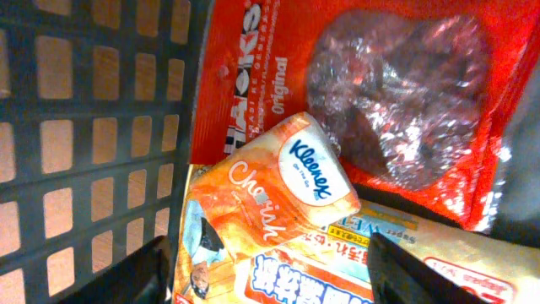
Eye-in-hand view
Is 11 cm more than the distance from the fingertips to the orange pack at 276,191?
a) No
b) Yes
b)
